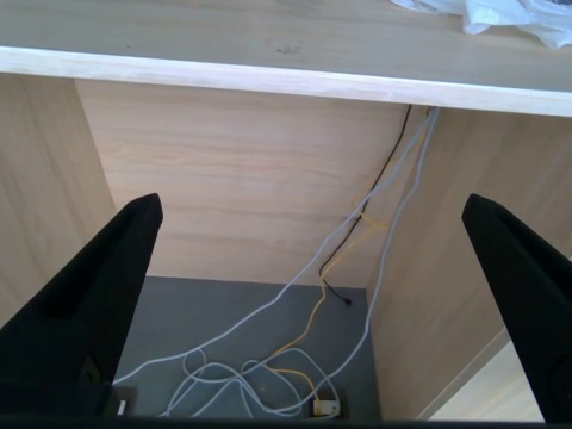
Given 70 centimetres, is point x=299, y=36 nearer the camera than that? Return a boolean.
true
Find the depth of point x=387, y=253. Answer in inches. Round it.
40 inches
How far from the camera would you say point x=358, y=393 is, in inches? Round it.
40 inches
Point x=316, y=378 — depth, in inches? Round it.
41 inches
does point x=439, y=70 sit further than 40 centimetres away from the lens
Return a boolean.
false
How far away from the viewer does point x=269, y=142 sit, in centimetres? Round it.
87 centimetres
